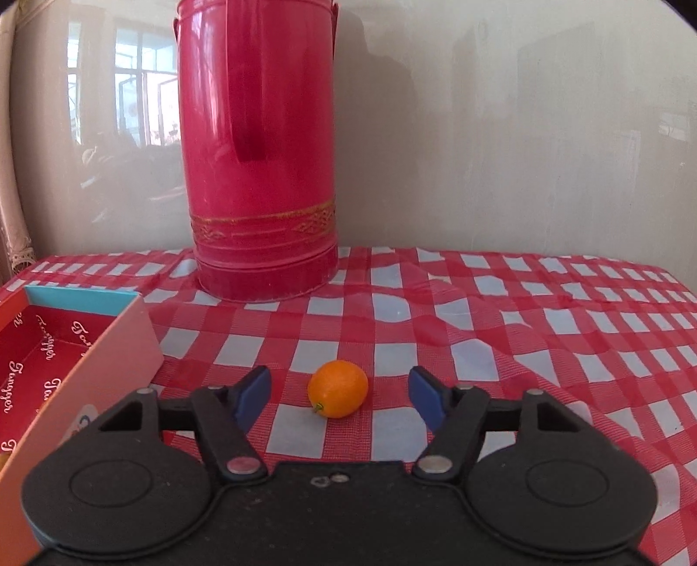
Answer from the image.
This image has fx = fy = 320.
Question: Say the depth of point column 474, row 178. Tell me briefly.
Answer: Around 364 millimeters.

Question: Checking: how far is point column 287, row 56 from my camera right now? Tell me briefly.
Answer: Its depth is about 192 millimeters.

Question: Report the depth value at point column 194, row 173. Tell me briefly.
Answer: Roughly 252 millimeters.

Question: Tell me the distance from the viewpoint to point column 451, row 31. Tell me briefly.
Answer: About 274 millimeters.

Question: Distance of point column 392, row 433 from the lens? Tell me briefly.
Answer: Point column 392, row 433 sits about 165 millimeters away.

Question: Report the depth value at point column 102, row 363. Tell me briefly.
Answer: Roughly 141 millimeters from the viewpoint.

